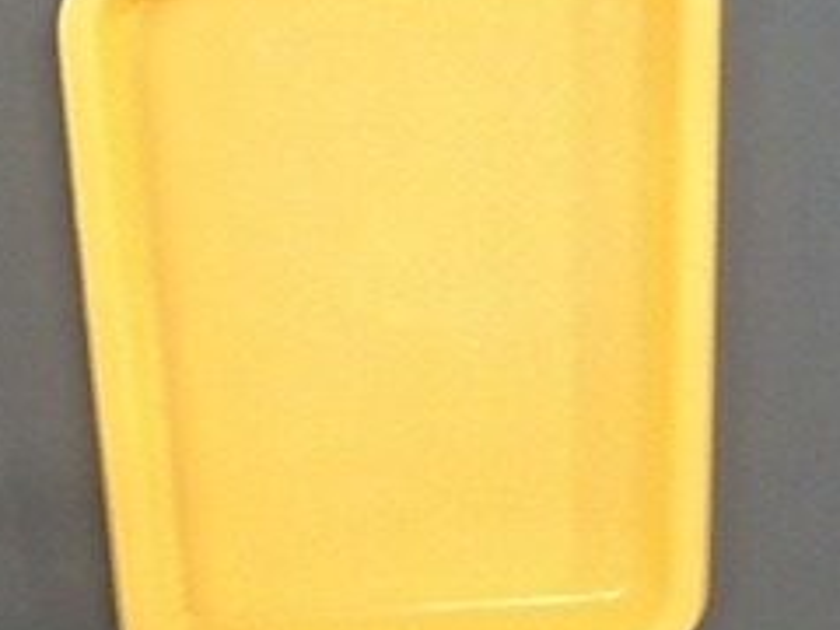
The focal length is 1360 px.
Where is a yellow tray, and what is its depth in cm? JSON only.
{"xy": [393, 302], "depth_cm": 60.3}
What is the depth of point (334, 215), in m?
0.591
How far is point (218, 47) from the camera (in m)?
0.570
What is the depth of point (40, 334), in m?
0.608
